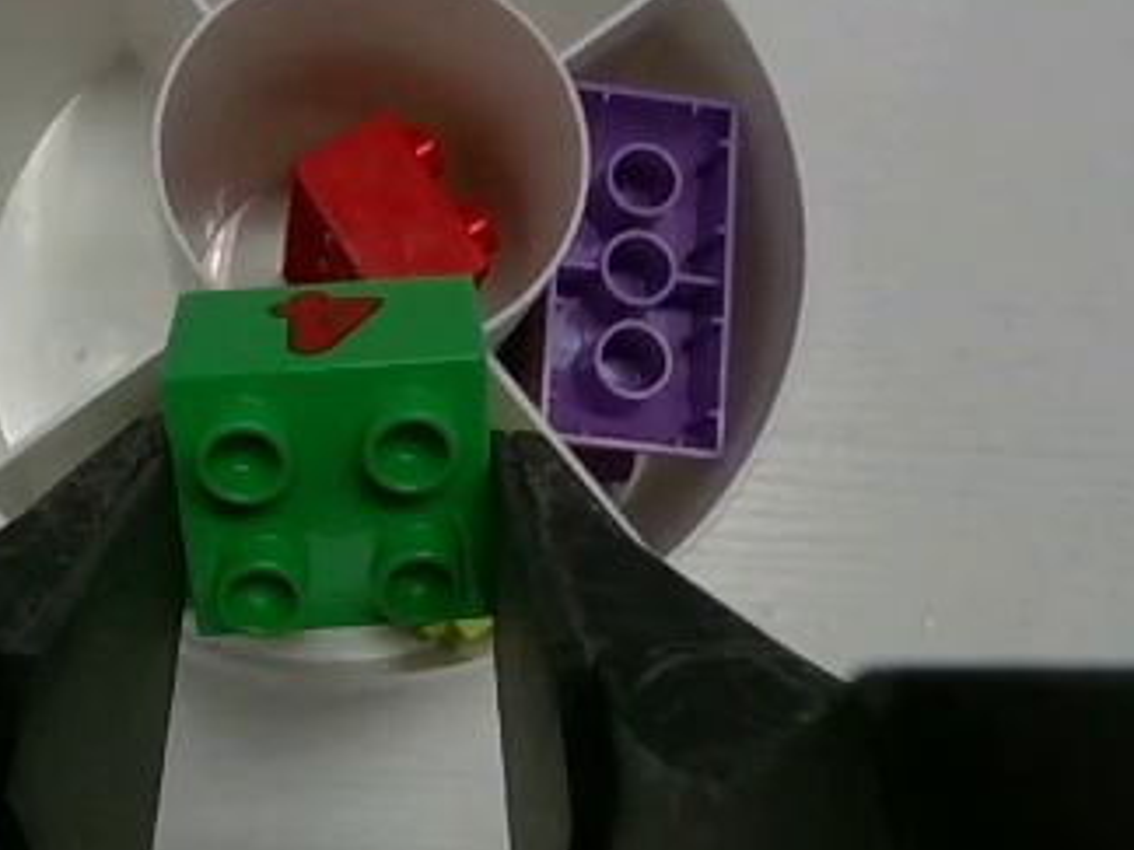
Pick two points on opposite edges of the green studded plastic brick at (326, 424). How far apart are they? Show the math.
True size: about 3.5 cm
Opposite edges: (320, 288), (337, 623)
Apparent size = sqrt((337 - 320)^2 + (623 - 288)^2) = 335 px
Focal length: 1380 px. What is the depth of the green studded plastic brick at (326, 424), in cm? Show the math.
Depth = focal length * true size / apparent size = 1380 * 3.5 / 335 = 14.4 cm
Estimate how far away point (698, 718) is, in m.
0.07
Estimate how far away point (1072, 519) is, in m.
0.32
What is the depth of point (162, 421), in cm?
13.9
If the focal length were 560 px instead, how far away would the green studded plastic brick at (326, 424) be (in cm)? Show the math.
Depth = focal length * true size / apparent size = 560 * 3.5 / 335 = 5.9 cm
